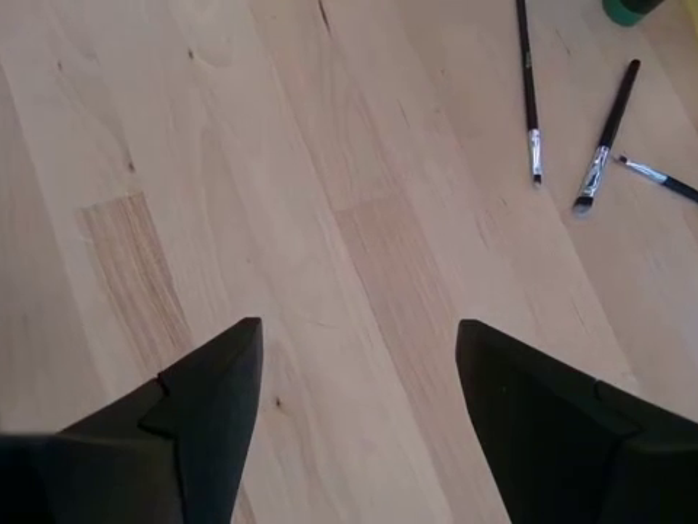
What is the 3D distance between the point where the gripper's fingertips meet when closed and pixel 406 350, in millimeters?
157

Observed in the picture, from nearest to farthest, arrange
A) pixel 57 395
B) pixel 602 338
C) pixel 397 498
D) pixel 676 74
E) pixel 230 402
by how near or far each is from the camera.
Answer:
pixel 230 402
pixel 57 395
pixel 397 498
pixel 602 338
pixel 676 74

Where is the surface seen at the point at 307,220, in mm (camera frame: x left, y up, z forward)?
(23, 23, 262)

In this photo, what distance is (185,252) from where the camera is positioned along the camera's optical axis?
0.792 ft

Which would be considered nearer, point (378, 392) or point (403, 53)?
point (378, 392)

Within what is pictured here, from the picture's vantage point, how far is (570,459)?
0.225 feet

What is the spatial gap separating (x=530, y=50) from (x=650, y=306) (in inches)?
7.36

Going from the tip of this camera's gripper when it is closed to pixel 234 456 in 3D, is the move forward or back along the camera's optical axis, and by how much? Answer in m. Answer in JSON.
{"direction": "back", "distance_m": 0.025}

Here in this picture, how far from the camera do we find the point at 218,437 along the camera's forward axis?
0.07 metres

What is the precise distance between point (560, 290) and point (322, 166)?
0.16 m

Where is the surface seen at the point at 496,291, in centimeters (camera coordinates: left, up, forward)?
(-8.6, -1.7, 28.3)

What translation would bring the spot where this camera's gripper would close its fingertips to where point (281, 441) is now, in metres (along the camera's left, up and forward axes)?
(0.038, -0.071, 0.124)

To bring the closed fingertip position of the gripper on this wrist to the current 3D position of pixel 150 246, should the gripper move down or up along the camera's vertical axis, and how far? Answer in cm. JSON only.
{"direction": "up", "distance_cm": 2.6}

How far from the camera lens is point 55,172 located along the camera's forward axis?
23.3 centimetres

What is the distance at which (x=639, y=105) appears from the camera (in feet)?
1.13

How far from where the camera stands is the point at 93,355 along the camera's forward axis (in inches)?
8.65

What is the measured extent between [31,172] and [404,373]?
221mm

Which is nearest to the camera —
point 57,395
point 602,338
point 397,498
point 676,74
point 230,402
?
point 230,402

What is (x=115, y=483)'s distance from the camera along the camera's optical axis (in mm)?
44

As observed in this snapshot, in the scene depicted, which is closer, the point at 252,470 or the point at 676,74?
the point at 252,470

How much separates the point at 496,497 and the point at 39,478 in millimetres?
268

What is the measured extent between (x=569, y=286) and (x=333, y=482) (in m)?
0.18

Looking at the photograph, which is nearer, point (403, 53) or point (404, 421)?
point (404, 421)

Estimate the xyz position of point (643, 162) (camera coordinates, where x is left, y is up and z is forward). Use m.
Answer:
(-0.201, 0.068, 0.335)

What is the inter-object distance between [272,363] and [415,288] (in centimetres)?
8.9

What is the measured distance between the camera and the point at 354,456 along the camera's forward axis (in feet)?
0.79

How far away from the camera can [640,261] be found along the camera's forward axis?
31.5 centimetres
